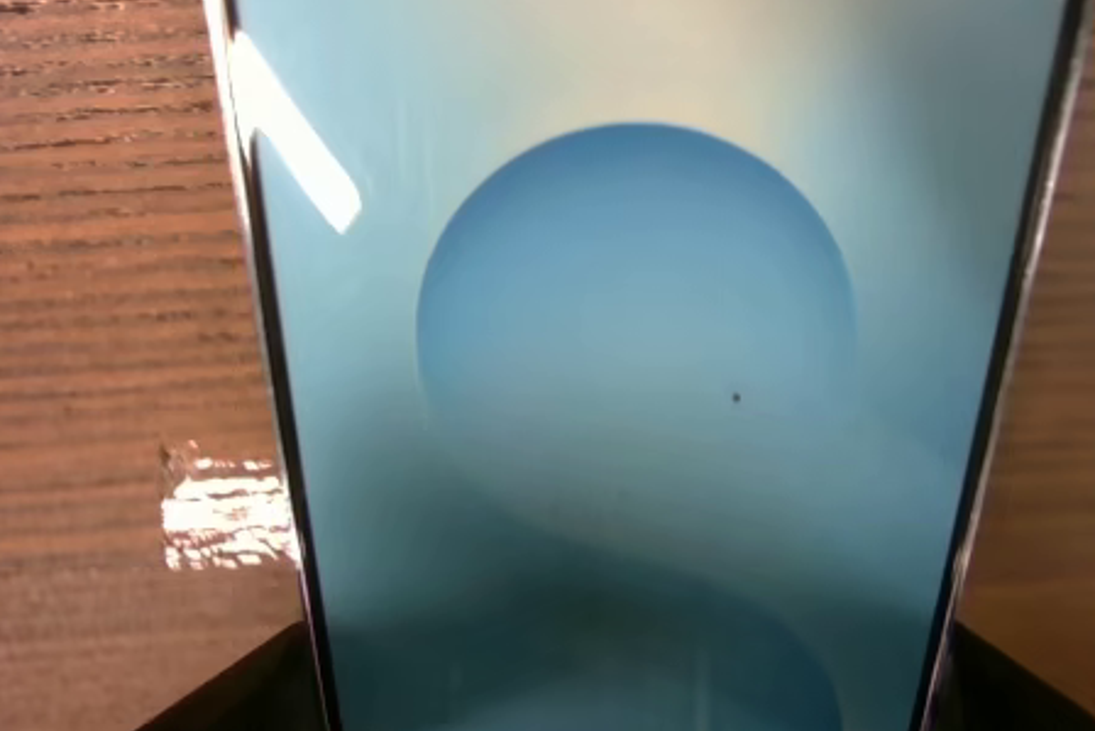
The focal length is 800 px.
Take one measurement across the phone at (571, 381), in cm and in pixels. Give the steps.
True size ≈ 7.1 cm
Edge pixels: (272, 381), (1000, 381)
Size in the image = 1000 − 272 = 728 px
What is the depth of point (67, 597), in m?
0.098
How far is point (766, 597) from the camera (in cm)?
8.4
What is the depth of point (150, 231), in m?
0.078
